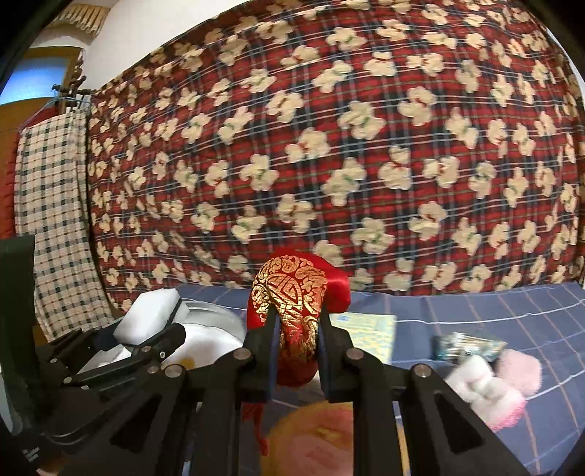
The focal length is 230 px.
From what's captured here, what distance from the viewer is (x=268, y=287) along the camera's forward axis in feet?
0.395

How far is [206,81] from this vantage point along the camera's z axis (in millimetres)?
385

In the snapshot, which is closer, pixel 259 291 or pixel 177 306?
pixel 259 291

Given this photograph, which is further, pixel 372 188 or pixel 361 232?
pixel 361 232

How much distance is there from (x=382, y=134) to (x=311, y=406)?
0.391 metres

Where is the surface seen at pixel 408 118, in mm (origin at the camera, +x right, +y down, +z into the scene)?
(193, -228, 298)

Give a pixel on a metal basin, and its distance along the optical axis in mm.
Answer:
(223, 320), 320 mm

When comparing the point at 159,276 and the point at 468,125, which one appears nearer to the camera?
the point at 468,125

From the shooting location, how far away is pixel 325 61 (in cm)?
31.5

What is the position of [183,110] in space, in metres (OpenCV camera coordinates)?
(-0.272, -0.345, 0.416)

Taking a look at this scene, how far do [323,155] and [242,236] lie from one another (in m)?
0.230

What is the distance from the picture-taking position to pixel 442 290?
15.65 inches

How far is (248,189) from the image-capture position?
416 millimetres

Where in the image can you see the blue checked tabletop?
(512, 315)

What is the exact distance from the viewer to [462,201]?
12.82 inches

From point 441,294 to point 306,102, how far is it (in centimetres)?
46.0

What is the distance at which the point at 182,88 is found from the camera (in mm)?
403

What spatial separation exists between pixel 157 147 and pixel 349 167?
475 millimetres

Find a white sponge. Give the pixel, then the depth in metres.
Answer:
(146, 317), 0.143 metres

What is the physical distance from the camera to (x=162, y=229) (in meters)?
0.545
